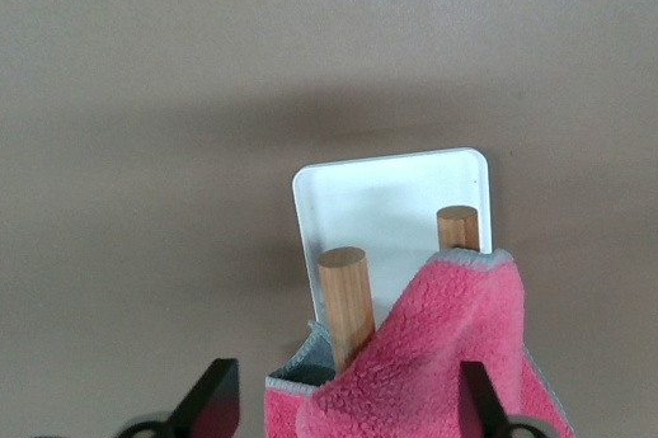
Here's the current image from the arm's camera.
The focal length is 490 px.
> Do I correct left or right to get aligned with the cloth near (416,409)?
right
